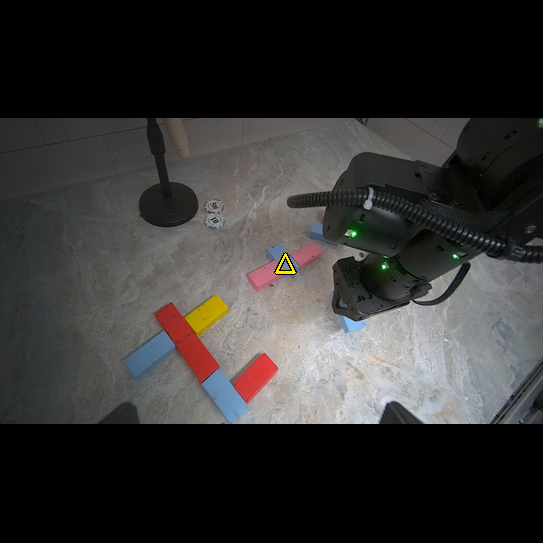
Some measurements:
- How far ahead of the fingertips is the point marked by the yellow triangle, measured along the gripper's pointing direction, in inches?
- Approximately 13.4 inches.
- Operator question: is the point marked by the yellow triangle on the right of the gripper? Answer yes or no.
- Yes.
